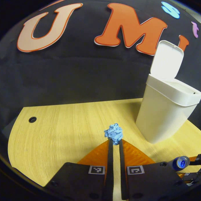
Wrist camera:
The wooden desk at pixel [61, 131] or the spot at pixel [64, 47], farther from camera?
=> the wooden desk at pixel [61, 131]
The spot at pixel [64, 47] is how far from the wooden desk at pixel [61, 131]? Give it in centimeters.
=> 38.6 centimeters
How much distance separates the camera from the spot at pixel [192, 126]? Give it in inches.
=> 14.4 inches
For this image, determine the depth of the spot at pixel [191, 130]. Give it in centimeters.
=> 33.7 centimeters
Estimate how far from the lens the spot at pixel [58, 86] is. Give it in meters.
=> 0.403 meters
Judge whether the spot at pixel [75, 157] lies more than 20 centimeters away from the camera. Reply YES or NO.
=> YES
